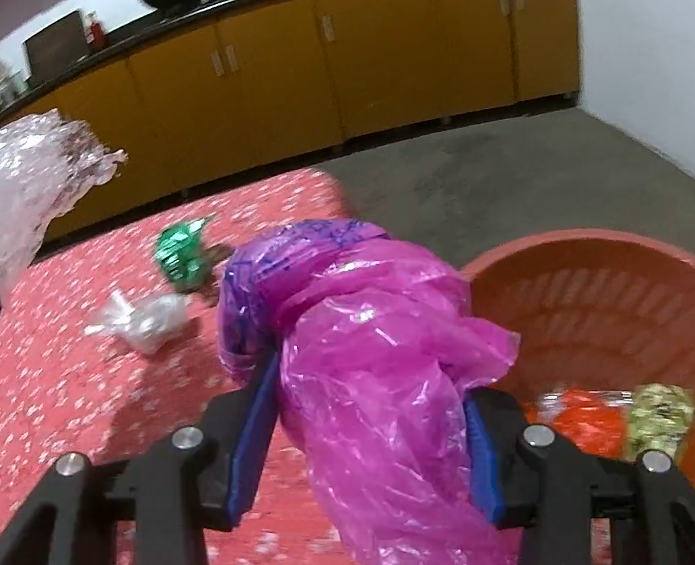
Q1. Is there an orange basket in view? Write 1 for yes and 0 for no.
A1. 1

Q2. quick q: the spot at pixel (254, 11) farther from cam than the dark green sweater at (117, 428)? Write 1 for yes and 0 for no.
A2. I don't see a dark green sweater.

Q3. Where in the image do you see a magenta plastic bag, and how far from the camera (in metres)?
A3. (374, 371), 0.10m

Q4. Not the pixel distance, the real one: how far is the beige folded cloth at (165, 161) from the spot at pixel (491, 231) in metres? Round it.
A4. This photo doesn't show any beige folded cloth.

